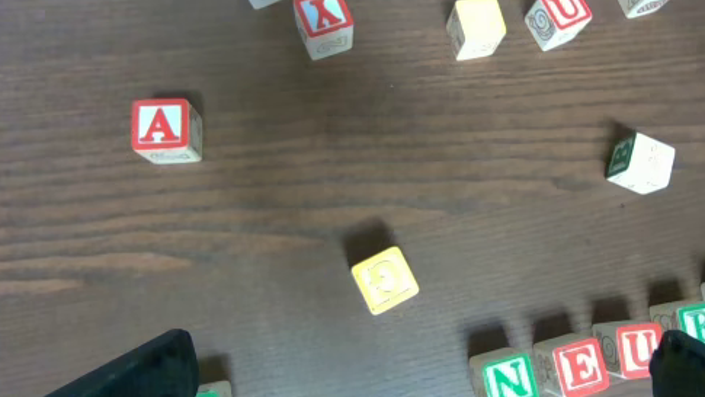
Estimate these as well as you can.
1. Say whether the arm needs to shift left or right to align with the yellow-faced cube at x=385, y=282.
Left.
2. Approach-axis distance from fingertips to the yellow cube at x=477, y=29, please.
Roughly 257 millimeters.
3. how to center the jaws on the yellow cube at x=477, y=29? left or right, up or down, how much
38 millimeters to the right and 30 millimeters up.
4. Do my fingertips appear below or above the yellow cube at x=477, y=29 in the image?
Below.
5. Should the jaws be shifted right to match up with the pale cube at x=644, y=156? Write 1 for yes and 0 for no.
1
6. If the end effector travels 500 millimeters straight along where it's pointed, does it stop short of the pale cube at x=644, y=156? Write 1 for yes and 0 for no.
0
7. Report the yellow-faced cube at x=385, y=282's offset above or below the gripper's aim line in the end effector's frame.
94 millimeters down.
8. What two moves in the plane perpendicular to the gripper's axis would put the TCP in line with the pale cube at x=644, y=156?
150 millimeters to the right and 46 millimeters down.
